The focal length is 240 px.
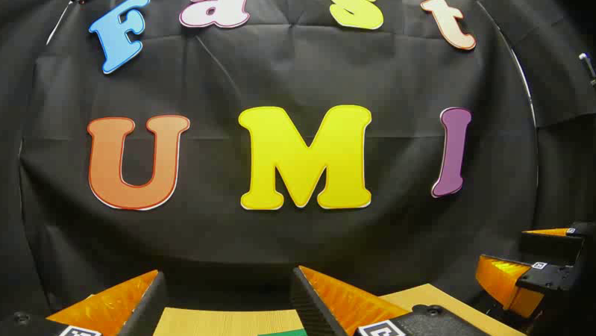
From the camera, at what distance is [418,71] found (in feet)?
1.835

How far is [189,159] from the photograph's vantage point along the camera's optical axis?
17.38 inches

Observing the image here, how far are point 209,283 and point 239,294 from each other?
8.0 centimetres

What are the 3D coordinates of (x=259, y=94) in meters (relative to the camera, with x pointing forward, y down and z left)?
(0.465, -0.171, 0.074)

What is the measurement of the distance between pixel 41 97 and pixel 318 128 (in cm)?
70.1

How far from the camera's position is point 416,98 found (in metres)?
0.559

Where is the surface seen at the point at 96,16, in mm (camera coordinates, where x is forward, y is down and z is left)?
(346, -492, 509)

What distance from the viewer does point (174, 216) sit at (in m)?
0.432

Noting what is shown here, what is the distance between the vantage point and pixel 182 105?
43.5 centimetres

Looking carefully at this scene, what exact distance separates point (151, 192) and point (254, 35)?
1.492 feet

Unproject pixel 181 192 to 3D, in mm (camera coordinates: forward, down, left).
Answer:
(437, 58, 231)

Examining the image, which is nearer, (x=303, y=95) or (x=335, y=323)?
(x=335, y=323)

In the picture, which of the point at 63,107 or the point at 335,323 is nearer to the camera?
the point at 335,323

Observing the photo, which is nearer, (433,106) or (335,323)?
(335,323)

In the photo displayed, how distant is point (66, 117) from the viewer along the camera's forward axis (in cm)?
35.1

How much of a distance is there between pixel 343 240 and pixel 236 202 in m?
0.267

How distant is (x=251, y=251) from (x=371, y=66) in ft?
1.838

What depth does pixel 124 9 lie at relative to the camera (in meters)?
0.365

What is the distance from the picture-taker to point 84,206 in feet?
1.224

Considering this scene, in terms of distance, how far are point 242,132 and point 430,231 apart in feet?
2.016

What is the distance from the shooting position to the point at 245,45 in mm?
452
